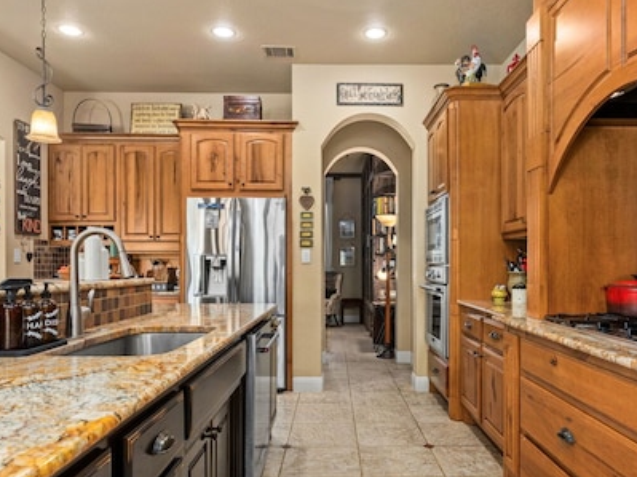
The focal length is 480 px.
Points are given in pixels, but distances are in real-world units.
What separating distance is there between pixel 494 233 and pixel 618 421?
222 centimetres

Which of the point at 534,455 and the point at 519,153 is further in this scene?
the point at 519,153

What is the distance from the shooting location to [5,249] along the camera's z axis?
4516 mm

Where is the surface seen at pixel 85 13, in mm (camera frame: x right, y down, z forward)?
(-1698, -1639, 3765)

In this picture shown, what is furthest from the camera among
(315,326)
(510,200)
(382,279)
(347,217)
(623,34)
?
(347,217)

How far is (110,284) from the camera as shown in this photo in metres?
2.17

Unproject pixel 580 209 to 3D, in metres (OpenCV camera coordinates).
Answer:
(1.21, -0.13, 2.17)

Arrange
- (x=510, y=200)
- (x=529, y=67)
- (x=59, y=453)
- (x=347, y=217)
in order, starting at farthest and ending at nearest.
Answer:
(x=347, y=217) > (x=510, y=200) > (x=529, y=67) > (x=59, y=453)

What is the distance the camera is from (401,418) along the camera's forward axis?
138 inches

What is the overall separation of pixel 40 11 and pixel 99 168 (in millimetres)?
1721

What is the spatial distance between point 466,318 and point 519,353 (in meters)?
1.10

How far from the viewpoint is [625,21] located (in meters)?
1.66

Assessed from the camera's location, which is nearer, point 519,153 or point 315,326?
point 519,153

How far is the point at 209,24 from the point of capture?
152 inches

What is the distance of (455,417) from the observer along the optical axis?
3.38 m

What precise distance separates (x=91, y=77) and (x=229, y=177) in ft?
5.92

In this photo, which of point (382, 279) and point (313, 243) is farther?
point (382, 279)

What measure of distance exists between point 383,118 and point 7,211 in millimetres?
3531

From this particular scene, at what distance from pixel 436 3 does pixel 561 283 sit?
228 cm

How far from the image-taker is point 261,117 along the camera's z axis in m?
4.83

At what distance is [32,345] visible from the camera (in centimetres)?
147

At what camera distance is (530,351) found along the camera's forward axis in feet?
6.63

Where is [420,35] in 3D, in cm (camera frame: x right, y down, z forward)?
(82, -160, 391)
